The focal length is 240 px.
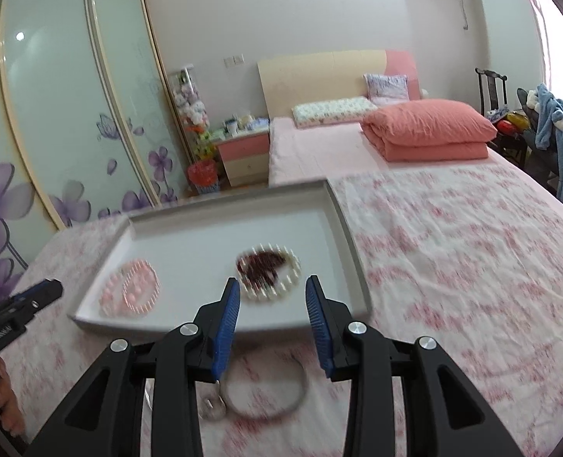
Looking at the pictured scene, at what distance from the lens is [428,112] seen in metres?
0.909

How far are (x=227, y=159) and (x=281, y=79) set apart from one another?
0.864 metres

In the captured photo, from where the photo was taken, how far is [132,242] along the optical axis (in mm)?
337

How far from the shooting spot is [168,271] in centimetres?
26.9

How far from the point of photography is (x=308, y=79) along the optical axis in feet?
5.816

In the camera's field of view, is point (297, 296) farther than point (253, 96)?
No

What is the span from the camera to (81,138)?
89.4cm

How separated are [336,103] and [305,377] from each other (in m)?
1.987

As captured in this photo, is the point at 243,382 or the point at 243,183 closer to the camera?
the point at 243,382

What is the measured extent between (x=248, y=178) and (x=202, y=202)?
1768 mm

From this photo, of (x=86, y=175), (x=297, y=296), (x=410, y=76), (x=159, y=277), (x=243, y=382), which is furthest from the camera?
(x=410, y=76)

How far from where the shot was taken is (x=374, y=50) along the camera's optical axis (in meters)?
1.581

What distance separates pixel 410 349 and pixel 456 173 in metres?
0.391

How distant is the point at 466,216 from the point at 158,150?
1986mm

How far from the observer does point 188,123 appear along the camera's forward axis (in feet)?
6.134

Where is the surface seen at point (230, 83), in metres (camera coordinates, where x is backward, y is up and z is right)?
(-1.848, 1.314, -0.454)

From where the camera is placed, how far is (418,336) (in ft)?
0.507

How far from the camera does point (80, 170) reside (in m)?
0.904

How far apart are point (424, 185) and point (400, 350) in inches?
12.62

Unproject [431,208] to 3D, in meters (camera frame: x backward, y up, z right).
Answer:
(-0.272, 0.025, 0.199)

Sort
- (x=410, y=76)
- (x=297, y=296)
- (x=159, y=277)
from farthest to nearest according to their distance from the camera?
(x=410, y=76) > (x=159, y=277) > (x=297, y=296)

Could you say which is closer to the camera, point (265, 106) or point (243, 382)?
point (243, 382)

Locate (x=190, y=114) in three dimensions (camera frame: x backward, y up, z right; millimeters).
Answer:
(-1804, 991, -782)
